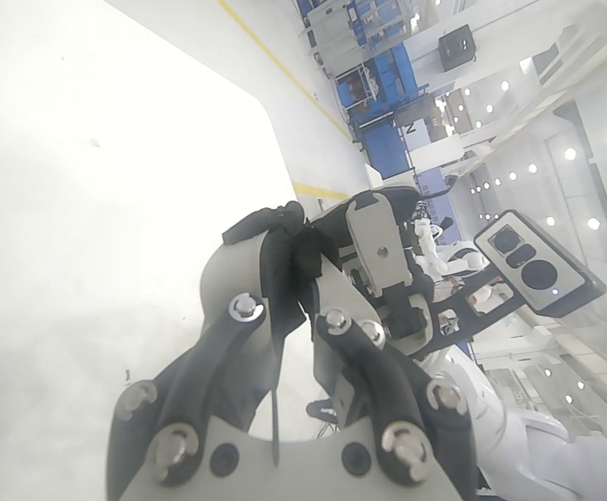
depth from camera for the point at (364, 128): 5.58 m
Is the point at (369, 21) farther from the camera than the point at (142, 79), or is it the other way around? The point at (369, 21)
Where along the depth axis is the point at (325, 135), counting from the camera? 4.08 m
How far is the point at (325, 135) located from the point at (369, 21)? 2.21 m
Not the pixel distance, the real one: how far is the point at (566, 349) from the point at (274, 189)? 6.94 m
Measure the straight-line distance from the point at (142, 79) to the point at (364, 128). 5.76 m
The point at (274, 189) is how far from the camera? 0.62 m
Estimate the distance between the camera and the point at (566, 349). 5.46 m
